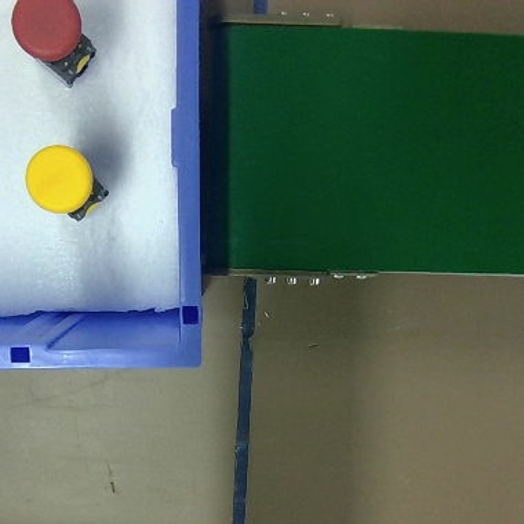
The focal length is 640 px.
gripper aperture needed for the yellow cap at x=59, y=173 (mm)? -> I'd estimate 38 mm.
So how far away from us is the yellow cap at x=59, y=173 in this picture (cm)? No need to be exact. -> Looks like 37 cm.
